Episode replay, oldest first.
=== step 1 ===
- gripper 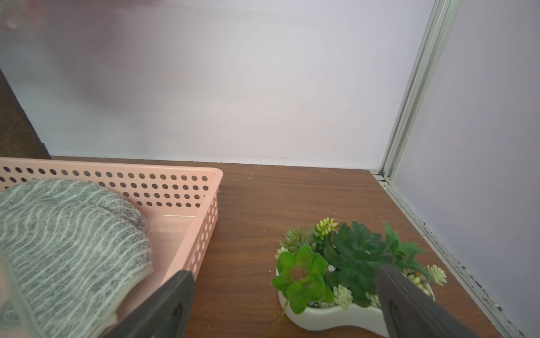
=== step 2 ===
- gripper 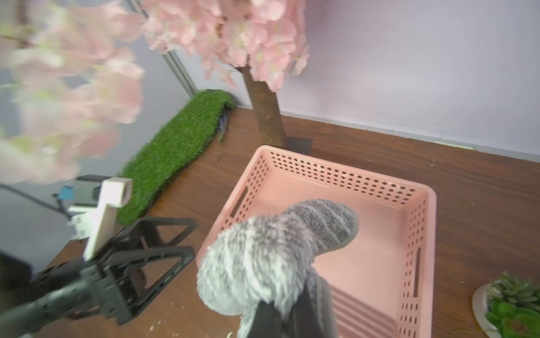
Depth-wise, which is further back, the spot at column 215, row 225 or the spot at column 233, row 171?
spot at column 233, row 171
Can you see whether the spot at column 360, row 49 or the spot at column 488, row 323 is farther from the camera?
spot at column 360, row 49
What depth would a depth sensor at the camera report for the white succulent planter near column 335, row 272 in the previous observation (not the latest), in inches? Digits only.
7.1
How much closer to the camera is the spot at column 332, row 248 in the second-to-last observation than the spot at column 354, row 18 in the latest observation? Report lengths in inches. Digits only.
6.1
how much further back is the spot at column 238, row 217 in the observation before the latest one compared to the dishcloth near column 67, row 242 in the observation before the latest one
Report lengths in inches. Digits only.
4.3
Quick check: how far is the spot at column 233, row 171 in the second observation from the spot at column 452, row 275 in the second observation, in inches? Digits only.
19.3
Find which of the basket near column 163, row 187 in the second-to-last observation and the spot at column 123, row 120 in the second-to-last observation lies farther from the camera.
spot at column 123, row 120 in the second-to-last observation
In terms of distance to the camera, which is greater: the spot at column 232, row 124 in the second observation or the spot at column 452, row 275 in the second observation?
spot at column 232, row 124 in the second observation
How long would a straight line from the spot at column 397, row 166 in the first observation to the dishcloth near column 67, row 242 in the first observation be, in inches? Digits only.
25.2
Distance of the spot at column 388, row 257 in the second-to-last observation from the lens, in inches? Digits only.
7.2
